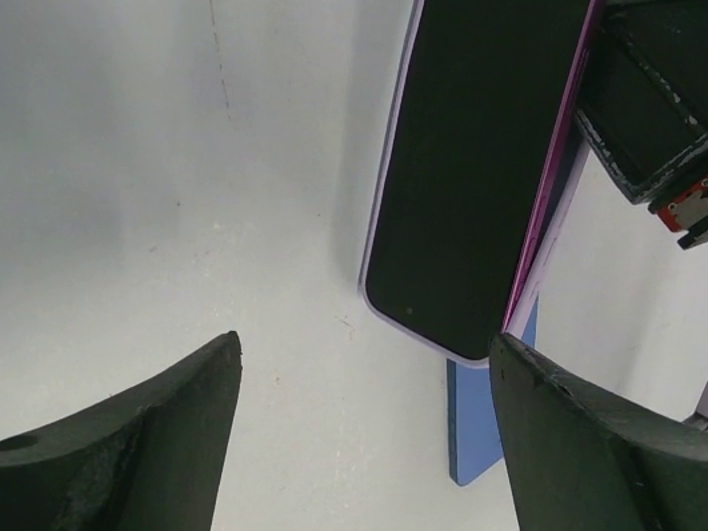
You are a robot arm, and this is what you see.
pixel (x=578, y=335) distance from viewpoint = 38 cm
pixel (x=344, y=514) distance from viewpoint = 29 cm
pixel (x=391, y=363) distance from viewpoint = 27 cm
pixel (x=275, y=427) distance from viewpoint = 24 cm
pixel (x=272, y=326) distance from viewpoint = 22 cm
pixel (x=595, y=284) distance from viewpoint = 37 cm
